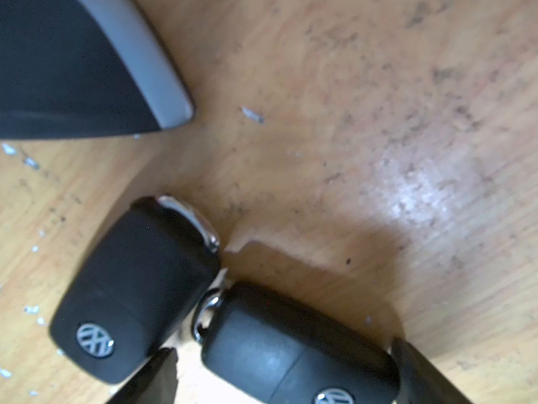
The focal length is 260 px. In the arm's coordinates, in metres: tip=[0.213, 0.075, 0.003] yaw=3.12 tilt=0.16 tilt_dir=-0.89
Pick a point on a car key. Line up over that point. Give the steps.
Car key: at (297, 363)
Where the gripper would land: (279, 359)
Offset right in the picture ≈ 0.007 m
Offset up in the picture ≈ 0.013 m
Picture right, in the arm's axes = (cos(yaw), sin(yaw)) = (cos(3.12), sin(3.12)) = (-1.000, 0.022)
Picture up, in the arm's axes = (-sin(yaw), cos(yaw)) = (-0.022, -1.000)
Move = offset right × picture right + offset up × picture up = 0.007 × (-1.000, 0.022) + 0.013 × (-0.022, -1.000) = (-0.007, -0.013) m
Goal = tip + move = (0.213, 0.075) + (-0.007, -0.013) = (0.206, 0.062) m
Distance to move = √((-0.007)² + (-0.013)²) = 0.015 m
Already lined up (within 0.02 m)? 0.015 < 0.02, so yes
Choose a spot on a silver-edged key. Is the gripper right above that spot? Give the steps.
Silver-edged key: at (31, 59)
Where the gripper would land: (279, 359)
Offset right in the picture ≈ -0.054 m
Offset up in the picture ≈ 0.089 m
Picture right, in the arm's axes = (cos(yaw), sin(yaw)) = (cos(3.12), sin(3.12)) = (-1.000, 0.022)
Picture up, in the arm's axes = (-sin(yaw), cos(yaw)) = (-0.022, -1.000)
Move = offset right × picture right + offset up × picture up = -0.054 × (-1.000, 0.022) + 0.089 × (-0.022, -1.000) = (0.052, -0.090) m
Goal = tip + move = (0.213, 0.075) + (0.052, -0.090) = (0.265, -0.015) m
Distance to move = √(0.052² + (-0.090)²) = 0.104 m
Lined up (within 0.02 m)? 0.104 ≥ 0.02, so no
